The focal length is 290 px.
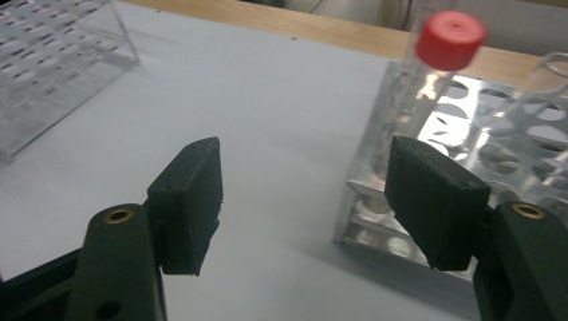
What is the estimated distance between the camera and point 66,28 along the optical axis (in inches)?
9.46

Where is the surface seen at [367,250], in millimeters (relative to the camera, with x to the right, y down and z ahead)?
(54, 58, 187)

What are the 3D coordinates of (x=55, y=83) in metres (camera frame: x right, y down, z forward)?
(-0.201, -0.068, 0.255)

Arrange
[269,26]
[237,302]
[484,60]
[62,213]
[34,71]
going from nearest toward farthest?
[237,302]
[62,213]
[34,71]
[484,60]
[269,26]

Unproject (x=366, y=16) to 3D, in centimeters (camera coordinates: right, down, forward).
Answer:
(49.5, -86.2, 173.5)

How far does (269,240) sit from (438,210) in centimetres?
13.3

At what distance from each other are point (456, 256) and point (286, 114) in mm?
206

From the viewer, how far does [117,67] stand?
0.311 m

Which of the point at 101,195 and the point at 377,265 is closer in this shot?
the point at 377,265

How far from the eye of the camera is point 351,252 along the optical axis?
187 millimetres

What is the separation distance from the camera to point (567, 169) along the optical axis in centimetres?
13.2

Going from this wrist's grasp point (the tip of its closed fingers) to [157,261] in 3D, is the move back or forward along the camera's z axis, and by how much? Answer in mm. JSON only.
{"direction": "back", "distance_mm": 50}

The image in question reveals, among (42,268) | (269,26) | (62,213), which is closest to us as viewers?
(42,268)

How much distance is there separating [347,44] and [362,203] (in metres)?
0.276

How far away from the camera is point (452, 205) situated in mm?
72

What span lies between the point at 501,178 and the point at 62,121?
1.101ft

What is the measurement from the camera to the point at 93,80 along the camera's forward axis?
297mm

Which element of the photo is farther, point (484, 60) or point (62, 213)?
point (484, 60)

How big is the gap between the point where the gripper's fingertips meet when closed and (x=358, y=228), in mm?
75

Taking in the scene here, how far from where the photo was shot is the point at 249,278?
0.179 meters

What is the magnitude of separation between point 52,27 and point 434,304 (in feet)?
1.130

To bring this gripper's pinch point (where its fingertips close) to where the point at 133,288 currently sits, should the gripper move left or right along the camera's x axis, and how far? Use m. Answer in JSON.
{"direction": "left", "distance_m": 0.035}

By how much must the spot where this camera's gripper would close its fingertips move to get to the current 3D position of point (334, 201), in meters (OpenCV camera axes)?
(0.028, 0.023, 0.097)

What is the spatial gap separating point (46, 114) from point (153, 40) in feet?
0.484

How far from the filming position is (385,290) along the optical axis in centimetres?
17.2

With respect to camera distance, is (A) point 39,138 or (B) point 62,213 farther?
(A) point 39,138

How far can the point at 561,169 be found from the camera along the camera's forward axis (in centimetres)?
13.2
